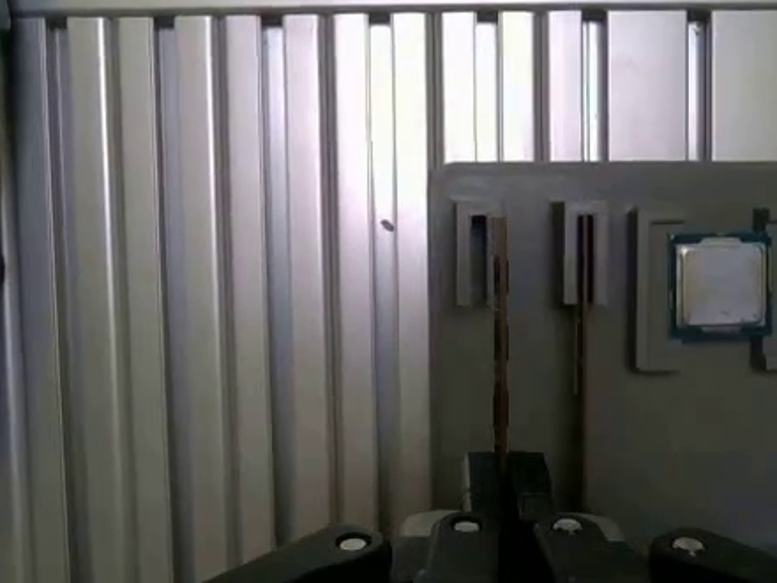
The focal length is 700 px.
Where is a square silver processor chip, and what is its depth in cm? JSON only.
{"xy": [721, 299], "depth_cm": 24.6}
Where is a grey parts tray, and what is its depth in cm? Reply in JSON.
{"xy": [733, 439], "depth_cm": 26.0}
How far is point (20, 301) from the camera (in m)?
0.260
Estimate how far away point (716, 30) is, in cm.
25.9
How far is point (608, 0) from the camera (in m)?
0.258
